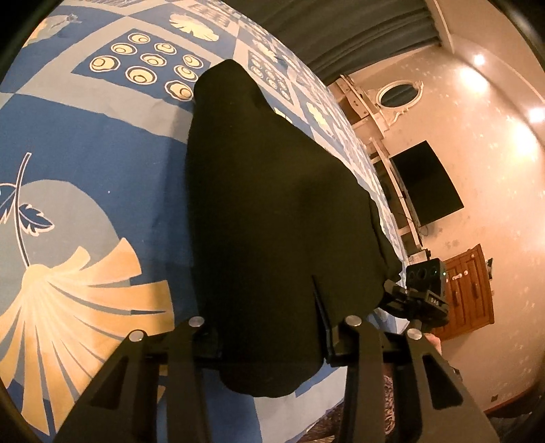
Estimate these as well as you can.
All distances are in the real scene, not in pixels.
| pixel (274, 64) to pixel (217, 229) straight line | 25 in. |
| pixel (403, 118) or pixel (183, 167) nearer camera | Pixel (183, 167). |
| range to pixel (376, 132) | 82 in. |
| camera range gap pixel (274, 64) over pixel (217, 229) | 15 in. |
